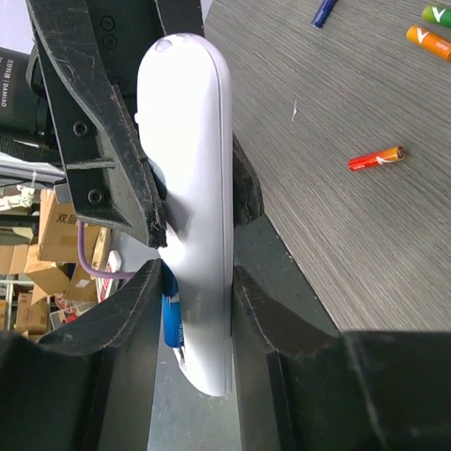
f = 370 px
How far forward until the jaws are level with the blue battery at pixel (x=319, y=19)?
1: 17 in
2: 11 in
3: 25 in
4: 8 in
2
How much lateral travel brings the tool tip in line with the blue battery at pixel (x=319, y=19)?
1: left: 4 in
2: right: 4 in
2
